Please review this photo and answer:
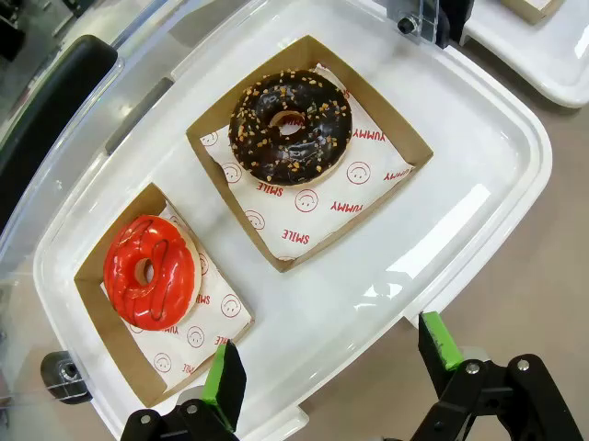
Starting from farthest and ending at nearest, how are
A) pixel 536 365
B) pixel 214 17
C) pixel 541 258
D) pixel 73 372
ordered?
1. pixel 214 17
2. pixel 73 372
3. pixel 541 258
4. pixel 536 365

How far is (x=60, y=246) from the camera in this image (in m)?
0.299

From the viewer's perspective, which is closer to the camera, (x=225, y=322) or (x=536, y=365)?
(x=536, y=365)

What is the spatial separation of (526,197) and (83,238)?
0.395m

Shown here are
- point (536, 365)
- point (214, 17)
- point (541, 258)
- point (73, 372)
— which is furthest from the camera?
point (214, 17)

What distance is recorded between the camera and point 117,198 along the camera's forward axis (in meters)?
0.288

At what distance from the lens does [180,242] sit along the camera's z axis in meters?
0.240

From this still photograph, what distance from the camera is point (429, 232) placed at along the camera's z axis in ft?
0.737

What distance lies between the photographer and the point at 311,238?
0.236 m

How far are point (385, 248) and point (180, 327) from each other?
0.570 ft

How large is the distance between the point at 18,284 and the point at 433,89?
51.7 centimetres

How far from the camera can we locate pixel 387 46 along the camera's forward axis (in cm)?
23.9

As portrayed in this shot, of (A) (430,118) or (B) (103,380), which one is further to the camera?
(B) (103,380)

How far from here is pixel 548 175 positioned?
19.2cm

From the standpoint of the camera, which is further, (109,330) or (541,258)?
(109,330)

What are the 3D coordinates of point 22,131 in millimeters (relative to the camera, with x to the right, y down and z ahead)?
(-79, -27, 71)

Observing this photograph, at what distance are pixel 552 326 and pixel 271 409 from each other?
0.230m

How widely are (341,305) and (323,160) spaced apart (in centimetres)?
10.3

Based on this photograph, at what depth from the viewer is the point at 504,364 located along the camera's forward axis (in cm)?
20.4

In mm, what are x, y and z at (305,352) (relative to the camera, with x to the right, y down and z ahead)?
(9, 94, 234)

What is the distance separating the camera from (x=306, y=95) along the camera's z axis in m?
0.226

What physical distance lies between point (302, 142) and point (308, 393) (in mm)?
175

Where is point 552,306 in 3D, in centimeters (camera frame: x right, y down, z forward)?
(20.4, 6.5, 20.0)
